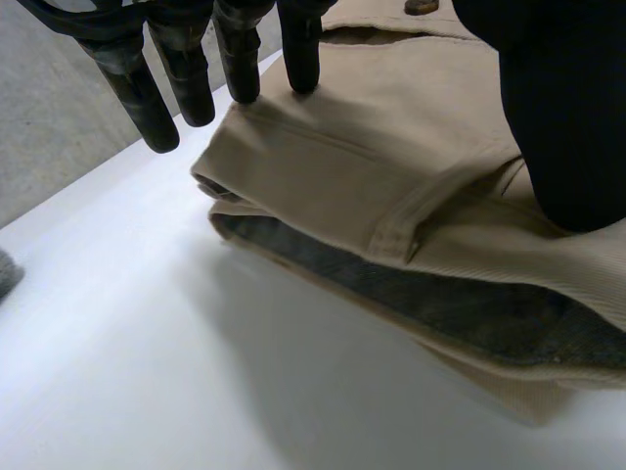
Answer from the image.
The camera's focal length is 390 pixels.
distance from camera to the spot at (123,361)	17.7 cm
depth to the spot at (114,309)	21.0 cm
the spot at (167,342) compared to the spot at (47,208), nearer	The spot at (167,342)
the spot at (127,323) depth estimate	19.6 cm
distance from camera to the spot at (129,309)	20.4 cm
